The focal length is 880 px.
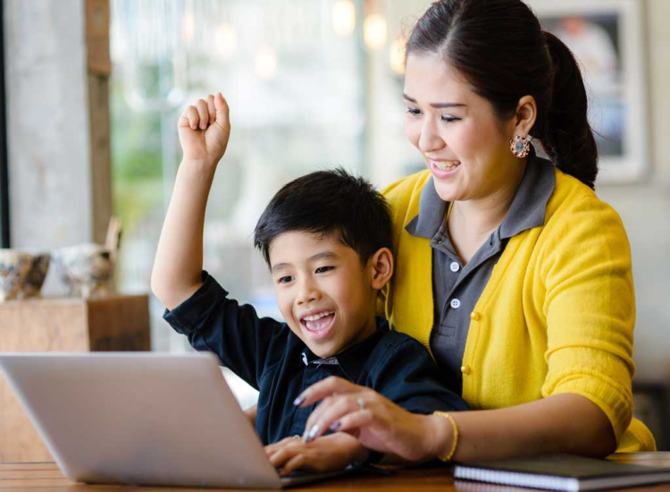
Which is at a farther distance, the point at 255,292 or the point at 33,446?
the point at 255,292

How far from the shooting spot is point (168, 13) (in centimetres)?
413

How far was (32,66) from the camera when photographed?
269 centimetres

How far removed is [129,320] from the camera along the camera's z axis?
89.9 inches

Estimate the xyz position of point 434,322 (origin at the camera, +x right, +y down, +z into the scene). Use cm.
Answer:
(17, 13, 153)

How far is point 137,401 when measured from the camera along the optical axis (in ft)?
3.37

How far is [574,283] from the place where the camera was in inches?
51.6

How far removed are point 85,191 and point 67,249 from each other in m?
0.47

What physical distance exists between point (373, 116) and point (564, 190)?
408 cm

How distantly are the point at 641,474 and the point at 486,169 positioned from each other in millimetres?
593

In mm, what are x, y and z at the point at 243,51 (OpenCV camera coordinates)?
(-589, -1250, 5656)

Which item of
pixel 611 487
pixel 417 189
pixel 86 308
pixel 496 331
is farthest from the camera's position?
pixel 86 308

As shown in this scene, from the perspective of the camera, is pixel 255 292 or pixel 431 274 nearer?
pixel 431 274

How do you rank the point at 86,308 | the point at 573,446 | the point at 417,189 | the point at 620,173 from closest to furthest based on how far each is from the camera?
the point at 573,446, the point at 417,189, the point at 86,308, the point at 620,173

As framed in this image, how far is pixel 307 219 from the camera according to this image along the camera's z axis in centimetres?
152

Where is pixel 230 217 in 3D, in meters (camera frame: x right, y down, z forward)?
(-0.68, -0.18, 5.72)

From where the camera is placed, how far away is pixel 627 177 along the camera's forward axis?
4973 mm

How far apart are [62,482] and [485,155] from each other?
2.70 ft

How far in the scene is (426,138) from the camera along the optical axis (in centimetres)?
144

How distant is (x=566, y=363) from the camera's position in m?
1.26

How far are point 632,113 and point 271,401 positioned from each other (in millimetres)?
4055

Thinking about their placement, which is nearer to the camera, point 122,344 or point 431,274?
point 431,274

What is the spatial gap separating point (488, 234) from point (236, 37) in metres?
4.38
